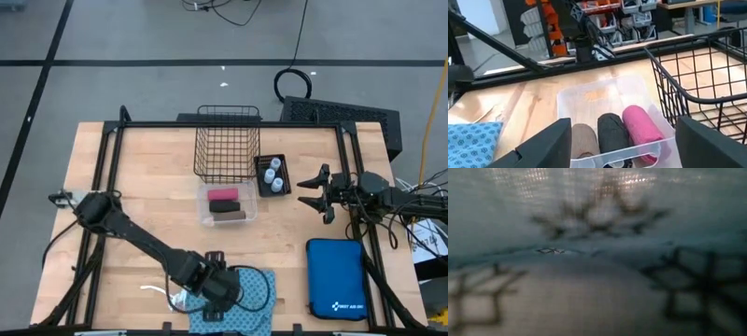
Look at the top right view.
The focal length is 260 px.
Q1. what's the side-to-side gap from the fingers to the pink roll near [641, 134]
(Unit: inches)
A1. right: 1.8

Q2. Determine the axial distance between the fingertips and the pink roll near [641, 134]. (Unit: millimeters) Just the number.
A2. 200

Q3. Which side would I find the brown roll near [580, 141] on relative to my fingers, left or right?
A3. left

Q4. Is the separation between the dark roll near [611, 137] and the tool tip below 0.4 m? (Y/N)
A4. Y

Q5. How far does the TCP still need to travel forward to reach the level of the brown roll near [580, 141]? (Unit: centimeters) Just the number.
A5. 19.4

